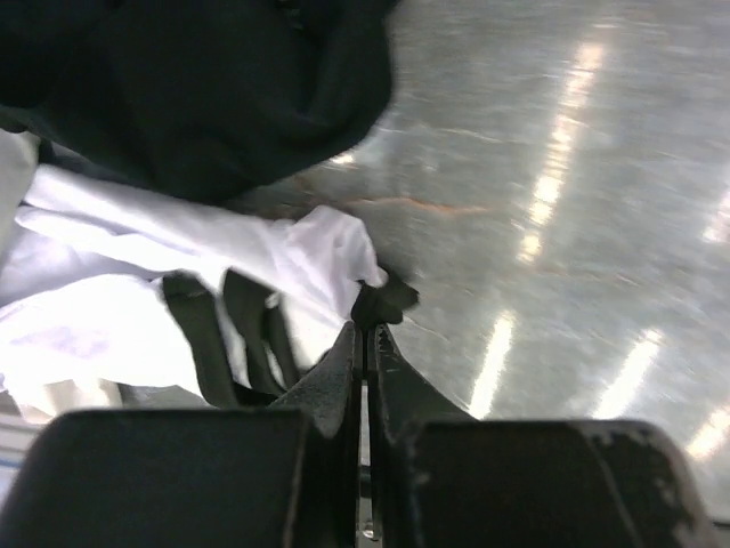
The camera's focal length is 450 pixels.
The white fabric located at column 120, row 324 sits 19.0 cm from the camera.
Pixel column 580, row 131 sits 14.6 cm from the camera.
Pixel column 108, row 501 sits 3.1 cm from the camera.
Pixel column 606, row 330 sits 19.3 cm from the camera.
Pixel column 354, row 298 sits 17.6 cm from the camera.
